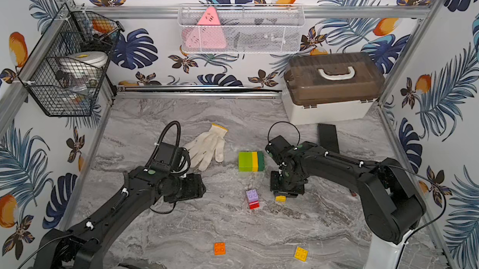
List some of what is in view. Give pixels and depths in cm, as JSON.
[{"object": "yellow small lego brick", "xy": [301, 253], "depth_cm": 82.9}, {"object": "lime green lego brick", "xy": [245, 158], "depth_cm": 99.6}, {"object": "black wire basket", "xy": [66, 71], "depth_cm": 82.2}, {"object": "pink triangle object", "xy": [208, 35], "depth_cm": 88.5}, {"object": "brown lid tool box", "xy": [333, 86], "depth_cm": 99.7}]
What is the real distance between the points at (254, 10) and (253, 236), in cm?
71.8
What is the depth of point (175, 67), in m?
1.21
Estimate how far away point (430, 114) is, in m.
0.97
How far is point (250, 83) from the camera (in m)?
1.28
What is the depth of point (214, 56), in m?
1.16
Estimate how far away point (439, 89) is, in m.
0.93
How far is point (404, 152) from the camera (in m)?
1.11
